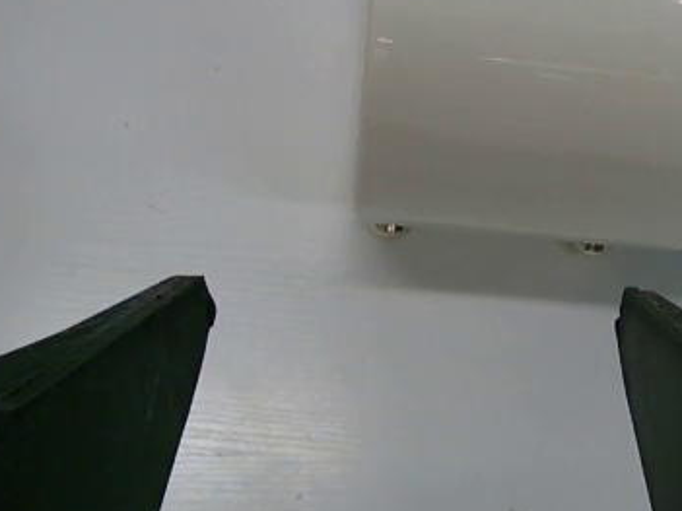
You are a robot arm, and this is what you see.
- Is the spot at pixel 475,263 less than 0.91 m out from the lens? Yes or no?
- Yes.
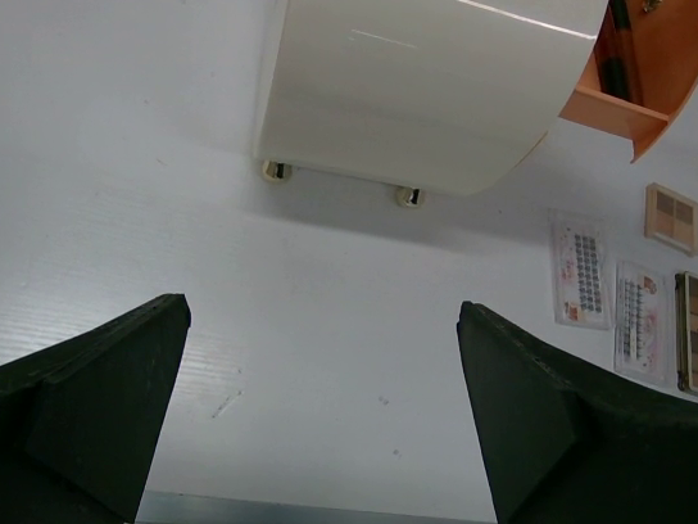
- Is the spot at pixel 531,504 less than 0.05 m out from the lens? Yes or no?
- No.
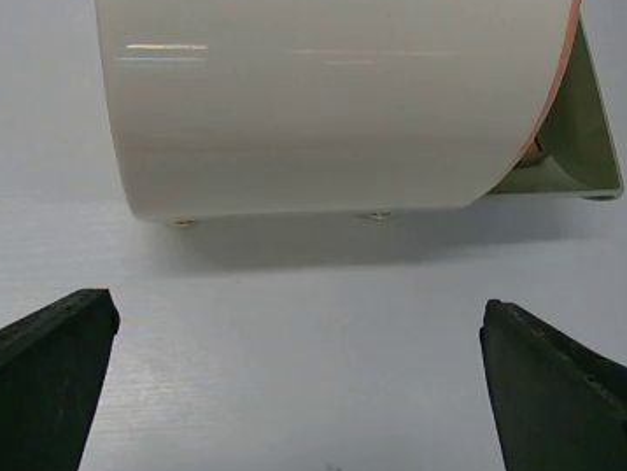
- Is the spot at pixel 466,223 less than 0.3 m out from the lens? Yes or no?
- No.
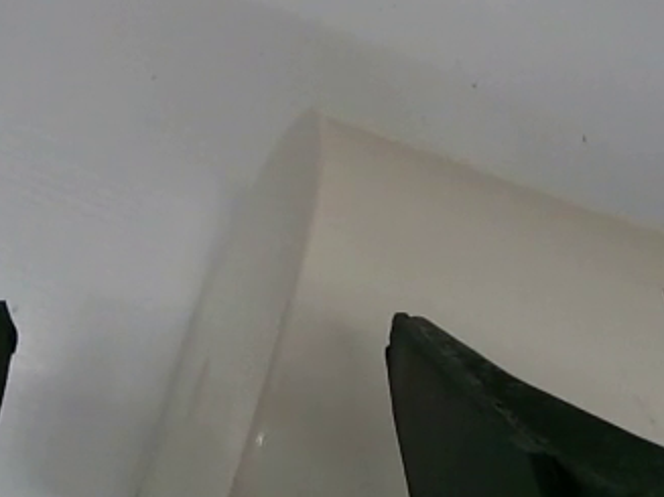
- Is the spot at pixel 638,463 less than 0.2 m out from the lens? Yes or no?
- Yes.
